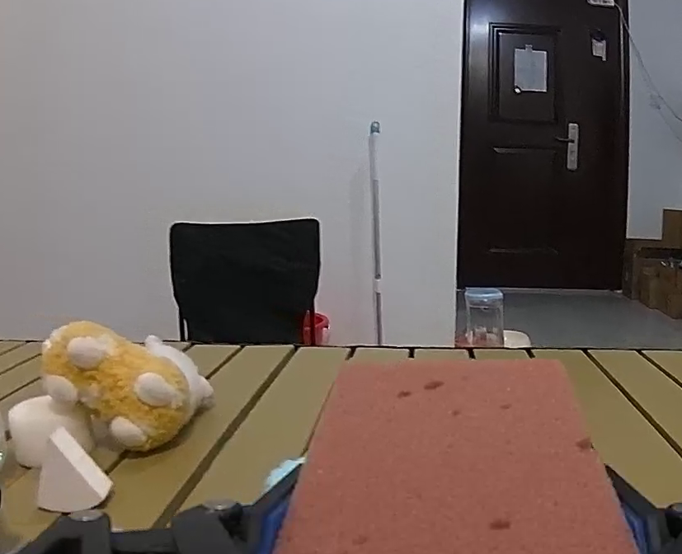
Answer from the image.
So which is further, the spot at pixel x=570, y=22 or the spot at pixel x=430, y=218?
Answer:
spot at pixel x=570, y=22
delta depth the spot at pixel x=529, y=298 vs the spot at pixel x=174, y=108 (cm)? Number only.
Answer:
189
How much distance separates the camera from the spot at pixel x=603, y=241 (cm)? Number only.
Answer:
388
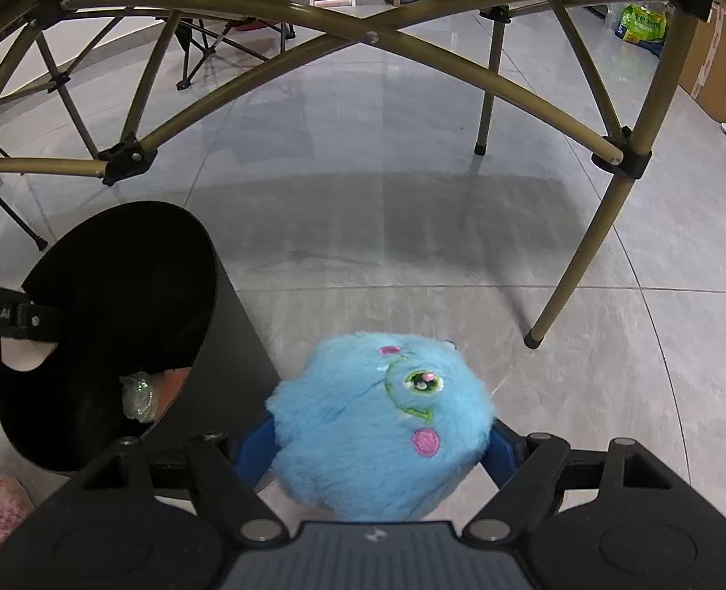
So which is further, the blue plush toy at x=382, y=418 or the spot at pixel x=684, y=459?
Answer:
spot at pixel x=684, y=459
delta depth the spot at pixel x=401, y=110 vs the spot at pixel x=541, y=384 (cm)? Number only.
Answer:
36
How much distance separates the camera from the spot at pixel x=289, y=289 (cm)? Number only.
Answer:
55
